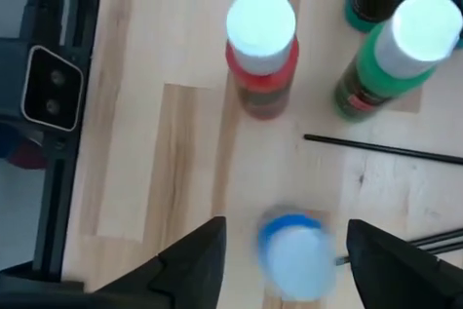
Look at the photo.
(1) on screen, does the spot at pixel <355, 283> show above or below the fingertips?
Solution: Below.
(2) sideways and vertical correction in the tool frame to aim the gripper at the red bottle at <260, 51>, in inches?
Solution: Left: 0.4 inches, up: 2.3 inches.
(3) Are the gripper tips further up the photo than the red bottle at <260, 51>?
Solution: No.
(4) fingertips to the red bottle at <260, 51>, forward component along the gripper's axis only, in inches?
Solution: ~1.4 inches.
